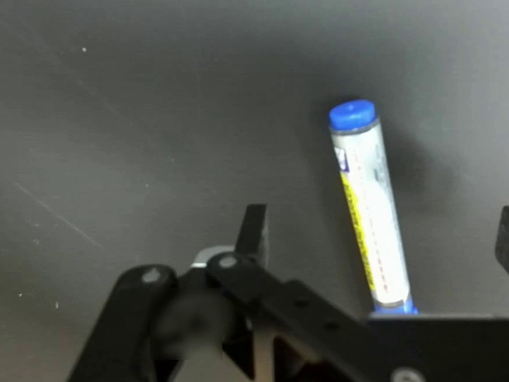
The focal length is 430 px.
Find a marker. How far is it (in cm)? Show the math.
Pixel: (353, 119)
Opposite edges: (350, 213), (394, 204)
Span in pixels = sqrt((394 - 350)^2 + (213 - 204)^2) = 45 px
True span ≈ 1.8 cm
Distance from the camera = focal length * true span / span in pixels = 430 * 1.8 / 45 = 17.2 cm
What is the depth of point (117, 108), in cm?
17.3
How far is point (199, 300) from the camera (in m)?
0.111
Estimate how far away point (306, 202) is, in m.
0.191
